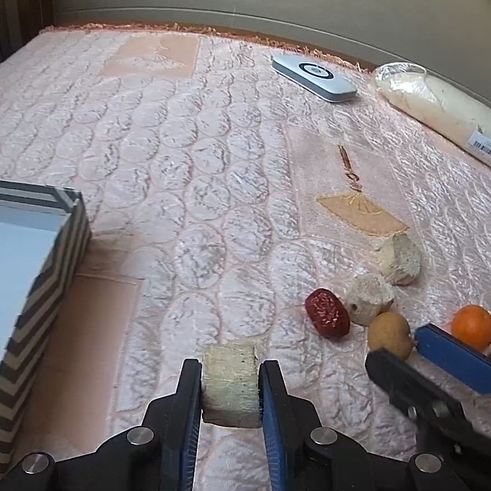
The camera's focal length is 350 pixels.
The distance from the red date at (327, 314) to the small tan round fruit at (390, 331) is 3.4 centimetres.
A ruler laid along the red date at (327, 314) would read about 2.8 centimetres.
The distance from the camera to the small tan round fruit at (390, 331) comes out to 16.2 centimetres.
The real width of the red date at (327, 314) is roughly 1.9 centimetres.
